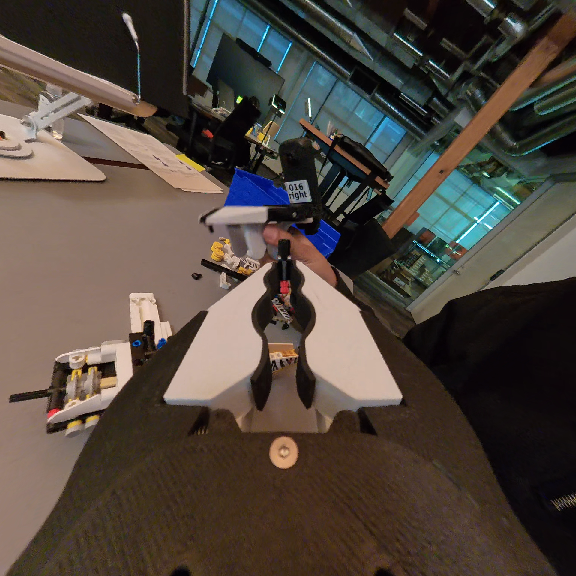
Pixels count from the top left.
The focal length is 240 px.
From where this photo was taken, how far away is the spot at (499,538)?
1. 2.8 cm
2. 4.1 cm
2
is the camera less than 20 cm away from the spot at (265,297)
1. Yes
2. No
1
Which one is deeper in the image, the spot at (253,402) or the spot at (524,249)?
1. the spot at (253,402)
2. the spot at (524,249)
2
From the spot at (533,8), how far is the spot at (127,253)?
1. 167.5 cm
2. 35.4 cm
3. 77.0 cm
4. 364.2 cm
4
How far away from the viewer does the spot at (290,340) sit?
1. 17.0 cm
2. 7.8 cm
3. 36.8 cm
3
Distance from the spot at (499,538) to the spot at (265,297)?
1. 8.6 cm
2. 17.4 cm
1
